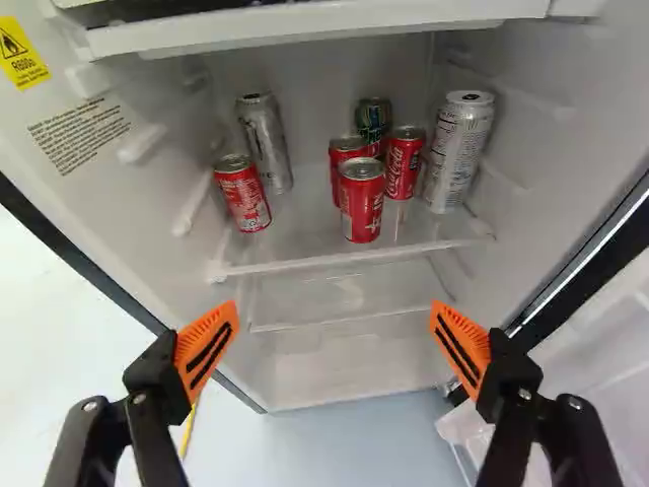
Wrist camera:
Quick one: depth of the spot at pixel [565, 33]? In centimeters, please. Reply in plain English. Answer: The spot at pixel [565, 33] has a depth from the camera of 20.1 cm.
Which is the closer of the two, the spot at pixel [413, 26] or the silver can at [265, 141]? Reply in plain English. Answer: Between the spot at pixel [413, 26] and the silver can at [265, 141], the one that comes first in depth is the spot at pixel [413, 26].
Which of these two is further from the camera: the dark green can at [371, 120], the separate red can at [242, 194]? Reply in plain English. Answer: Looking at the dark green can at [371, 120] and the separate red can at [242, 194], the one further back is the dark green can.
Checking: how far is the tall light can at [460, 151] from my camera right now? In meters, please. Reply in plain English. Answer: The distance between the lens and the tall light can at [460, 151] is 0.305 m.
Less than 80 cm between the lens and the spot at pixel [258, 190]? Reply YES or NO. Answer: YES
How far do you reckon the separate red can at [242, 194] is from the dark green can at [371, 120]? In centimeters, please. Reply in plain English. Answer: The actual distance between the separate red can at [242, 194] and the dark green can at [371, 120] is close to 25.1 cm.
